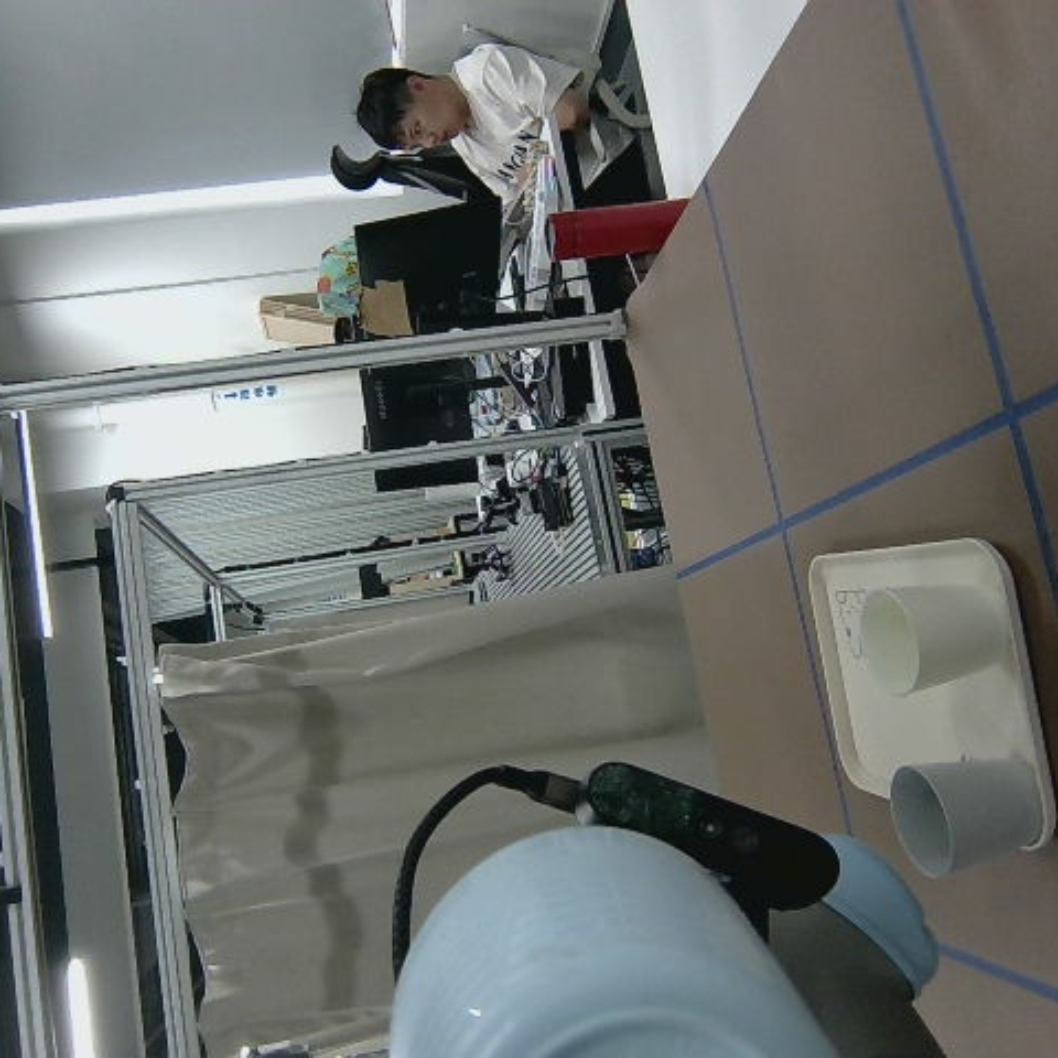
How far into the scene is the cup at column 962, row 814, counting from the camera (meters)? Roughly 0.680m.
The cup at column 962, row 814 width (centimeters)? Somewhere near 6.9cm.
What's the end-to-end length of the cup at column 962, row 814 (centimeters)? Somewhere around 9.8cm.
